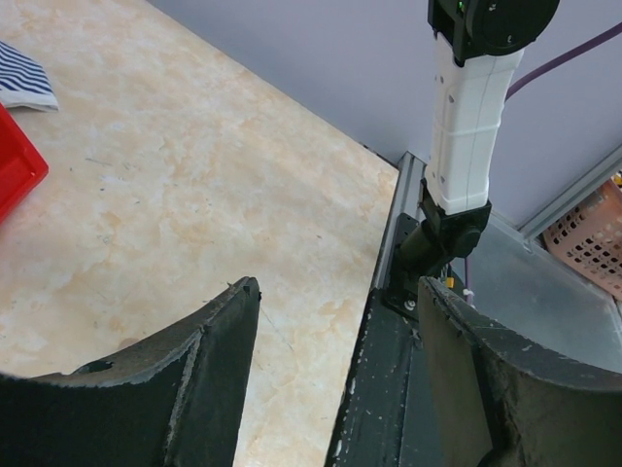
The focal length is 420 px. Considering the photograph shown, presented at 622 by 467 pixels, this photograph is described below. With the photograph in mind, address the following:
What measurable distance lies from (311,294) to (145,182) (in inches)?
8.54

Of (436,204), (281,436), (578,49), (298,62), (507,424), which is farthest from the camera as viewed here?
(298,62)

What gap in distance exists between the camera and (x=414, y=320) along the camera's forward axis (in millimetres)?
516

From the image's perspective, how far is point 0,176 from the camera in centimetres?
33.5

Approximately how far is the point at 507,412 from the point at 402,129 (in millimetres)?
779

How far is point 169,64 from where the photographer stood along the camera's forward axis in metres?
0.630

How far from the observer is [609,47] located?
627 mm

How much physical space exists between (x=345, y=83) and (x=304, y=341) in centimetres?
52.3

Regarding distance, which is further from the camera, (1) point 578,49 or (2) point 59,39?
(1) point 578,49

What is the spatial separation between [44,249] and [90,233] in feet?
0.130

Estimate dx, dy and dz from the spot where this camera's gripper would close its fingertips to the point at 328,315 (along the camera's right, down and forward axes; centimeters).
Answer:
(1.1, 7.1, 31.5)

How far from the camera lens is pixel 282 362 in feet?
1.311

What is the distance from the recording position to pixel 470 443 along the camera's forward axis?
0.089 m

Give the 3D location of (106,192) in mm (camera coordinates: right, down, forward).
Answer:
(-203, -41, 430)

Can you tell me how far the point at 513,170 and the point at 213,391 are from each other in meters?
0.821

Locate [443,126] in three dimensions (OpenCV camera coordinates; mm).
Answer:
(125, -100, 386)

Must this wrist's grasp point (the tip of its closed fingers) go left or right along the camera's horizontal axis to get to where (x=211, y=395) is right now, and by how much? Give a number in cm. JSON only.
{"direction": "left", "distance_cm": 3.2}

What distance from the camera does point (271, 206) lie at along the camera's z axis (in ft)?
1.753

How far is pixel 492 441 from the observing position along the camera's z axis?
0.077 metres

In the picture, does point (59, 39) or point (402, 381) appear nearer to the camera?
point (402, 381)

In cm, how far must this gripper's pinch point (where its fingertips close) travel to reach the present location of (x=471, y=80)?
26.2

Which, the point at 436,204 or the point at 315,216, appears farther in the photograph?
the point at 315,216

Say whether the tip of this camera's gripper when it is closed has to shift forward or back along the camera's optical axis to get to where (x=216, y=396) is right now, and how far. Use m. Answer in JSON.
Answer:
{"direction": "back", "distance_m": 0.049}

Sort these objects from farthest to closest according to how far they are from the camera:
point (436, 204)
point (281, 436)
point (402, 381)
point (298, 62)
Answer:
point (298, 62) > point (436, 204) > point (402, 381) > point (281, 436)

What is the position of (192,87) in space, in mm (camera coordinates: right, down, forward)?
(-171, -213, 621)

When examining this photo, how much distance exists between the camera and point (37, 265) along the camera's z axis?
0.352 metres

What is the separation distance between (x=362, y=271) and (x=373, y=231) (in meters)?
0.092
